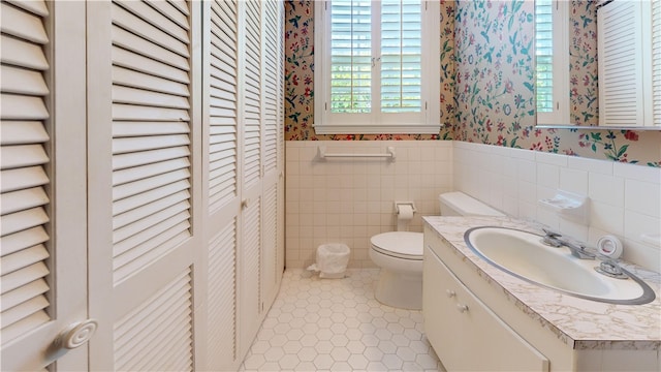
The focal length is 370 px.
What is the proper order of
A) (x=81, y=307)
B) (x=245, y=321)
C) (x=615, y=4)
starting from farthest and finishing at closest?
(x=245, y=321) → (x=615, y=4) → (x=81, y=307)

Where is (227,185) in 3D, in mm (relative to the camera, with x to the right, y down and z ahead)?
(-394, -2, 1399)

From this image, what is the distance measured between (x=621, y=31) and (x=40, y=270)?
177 cm

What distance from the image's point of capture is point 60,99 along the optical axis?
0.55 metres

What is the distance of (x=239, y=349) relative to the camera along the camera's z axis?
1602 millimetres

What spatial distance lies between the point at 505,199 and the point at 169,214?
1830 mm

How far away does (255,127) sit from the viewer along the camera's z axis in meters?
1.85

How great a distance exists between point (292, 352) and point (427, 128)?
6.31ft

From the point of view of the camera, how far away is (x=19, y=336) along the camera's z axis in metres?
0.50

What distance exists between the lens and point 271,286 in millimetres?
2281

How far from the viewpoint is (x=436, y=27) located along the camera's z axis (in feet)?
9.36

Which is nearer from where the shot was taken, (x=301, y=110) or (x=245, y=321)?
(x=245, y=321)

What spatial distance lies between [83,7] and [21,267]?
0.41 meters

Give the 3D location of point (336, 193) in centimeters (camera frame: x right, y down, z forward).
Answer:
(5, 6, 295)

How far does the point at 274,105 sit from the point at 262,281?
1.08 meters

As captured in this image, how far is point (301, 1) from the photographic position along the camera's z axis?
2.86 meters

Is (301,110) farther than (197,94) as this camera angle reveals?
Yes

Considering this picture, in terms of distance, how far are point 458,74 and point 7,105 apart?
2846mm

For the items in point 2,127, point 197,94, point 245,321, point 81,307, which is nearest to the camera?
point 2,127

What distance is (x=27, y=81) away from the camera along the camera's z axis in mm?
503

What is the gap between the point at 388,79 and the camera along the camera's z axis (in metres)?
2.87

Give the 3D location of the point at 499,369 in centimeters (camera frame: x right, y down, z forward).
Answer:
(51, 55, 109)
